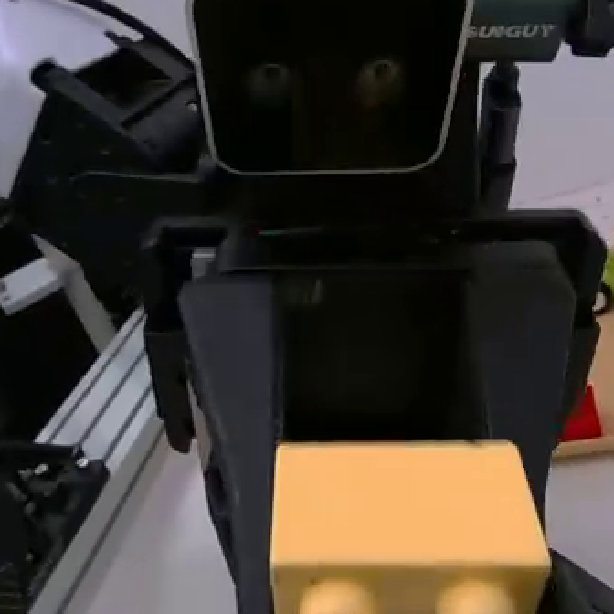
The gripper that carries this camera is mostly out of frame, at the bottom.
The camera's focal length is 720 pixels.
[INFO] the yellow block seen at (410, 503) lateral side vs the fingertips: right
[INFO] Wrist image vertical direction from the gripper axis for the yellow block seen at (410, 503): up
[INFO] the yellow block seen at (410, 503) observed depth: 9.0 cm
